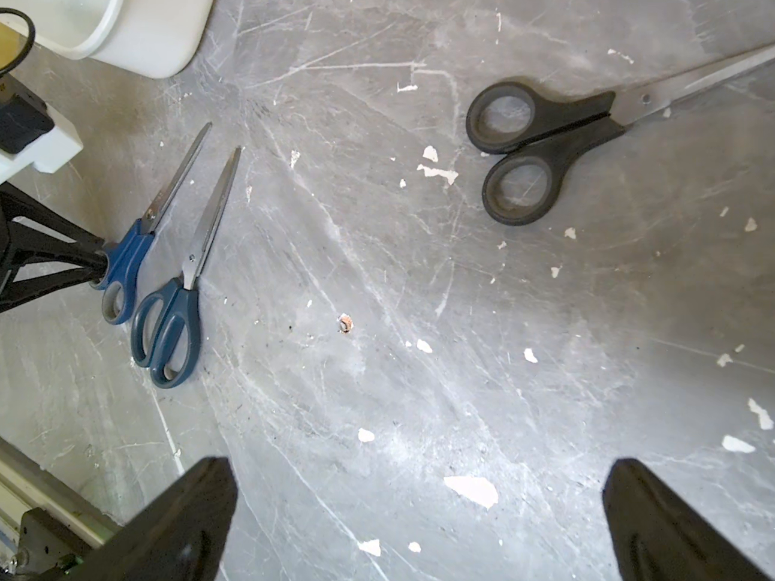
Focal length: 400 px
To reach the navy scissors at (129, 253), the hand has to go left.
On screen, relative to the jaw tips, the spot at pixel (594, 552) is lower.
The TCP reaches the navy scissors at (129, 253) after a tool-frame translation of 8.8 inches left, 2.3 inches down and 8.7 inches forward.
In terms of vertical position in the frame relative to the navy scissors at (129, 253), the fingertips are further down.
